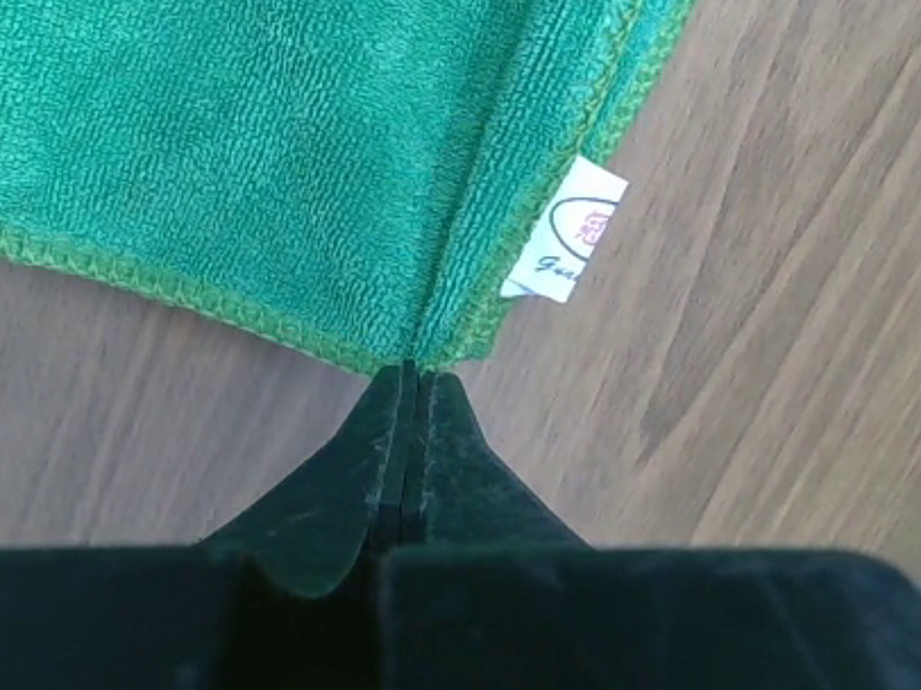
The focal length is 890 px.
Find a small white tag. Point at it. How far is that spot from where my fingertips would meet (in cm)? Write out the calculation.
Where the fingertips would meet: pixel (420, 384), depth: about 14.9 cm
Small white tag: pixel (572, 223), depth: about 15.6 cm
Forward = object depth - fingertip depth = 15.6 - 14.9 = 0.7 cm
Right of the fingertips: about 2.6 cm
Down from the fingertips: about -2.7 cm
Distance = sqrt(forward^2 + right^2 + down^2) = sqrt(0.7^2 + 2.6^2 + (-2.7)^2) = 3.8 cm
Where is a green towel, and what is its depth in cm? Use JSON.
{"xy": [250, 30], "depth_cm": 14.7}
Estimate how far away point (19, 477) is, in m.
0.17
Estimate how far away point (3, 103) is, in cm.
14.2
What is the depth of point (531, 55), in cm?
15.0
